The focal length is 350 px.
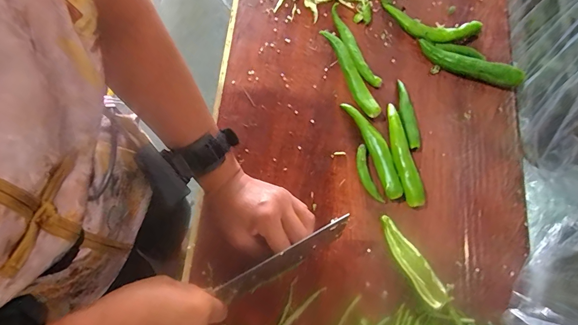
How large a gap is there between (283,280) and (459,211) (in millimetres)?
233

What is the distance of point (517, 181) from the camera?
45.2 centimetres

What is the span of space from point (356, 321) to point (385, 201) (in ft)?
0.471

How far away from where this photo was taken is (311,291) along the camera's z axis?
0.395 m

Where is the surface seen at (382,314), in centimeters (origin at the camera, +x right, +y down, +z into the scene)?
(10.4, 17.1, 38.8)

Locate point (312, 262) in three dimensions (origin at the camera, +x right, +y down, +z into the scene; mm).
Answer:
(27, 119, 408)

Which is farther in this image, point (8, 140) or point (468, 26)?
point (468, 26)

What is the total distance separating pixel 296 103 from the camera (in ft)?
1.561

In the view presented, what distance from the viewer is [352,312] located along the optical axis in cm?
38.7

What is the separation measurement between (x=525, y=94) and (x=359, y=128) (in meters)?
0.221

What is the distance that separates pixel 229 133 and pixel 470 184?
0.309 meters

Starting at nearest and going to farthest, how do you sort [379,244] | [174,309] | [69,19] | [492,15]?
[69,19], [174,309], [379,244], [492,15]

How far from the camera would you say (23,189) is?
199 millimetres

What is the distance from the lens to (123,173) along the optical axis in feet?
1.227

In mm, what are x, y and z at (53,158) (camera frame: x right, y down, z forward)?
(-153, -2, 220)

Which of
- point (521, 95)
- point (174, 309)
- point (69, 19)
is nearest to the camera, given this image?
point (69, 19)

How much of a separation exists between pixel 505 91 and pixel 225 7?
46.26 inches

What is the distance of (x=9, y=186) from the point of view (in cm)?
19.2

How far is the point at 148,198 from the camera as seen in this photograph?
42.8cm

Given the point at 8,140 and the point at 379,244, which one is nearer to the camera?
the point at 8,140

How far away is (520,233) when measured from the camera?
0.428 metres

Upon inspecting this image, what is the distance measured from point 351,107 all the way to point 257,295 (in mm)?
265

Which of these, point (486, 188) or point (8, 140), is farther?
point (486, 188)
